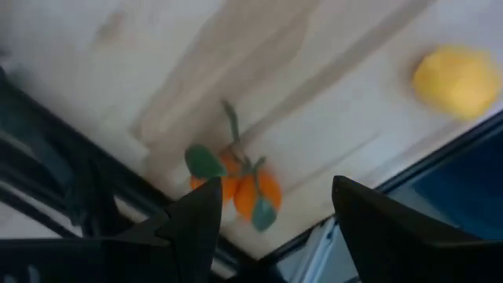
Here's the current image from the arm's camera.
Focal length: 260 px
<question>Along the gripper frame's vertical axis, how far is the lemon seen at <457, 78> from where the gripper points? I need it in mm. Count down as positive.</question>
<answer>-38</answer>
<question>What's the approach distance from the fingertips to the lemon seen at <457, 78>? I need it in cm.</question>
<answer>8.8</answer>
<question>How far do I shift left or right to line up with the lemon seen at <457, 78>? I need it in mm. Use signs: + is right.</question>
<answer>134</answer>
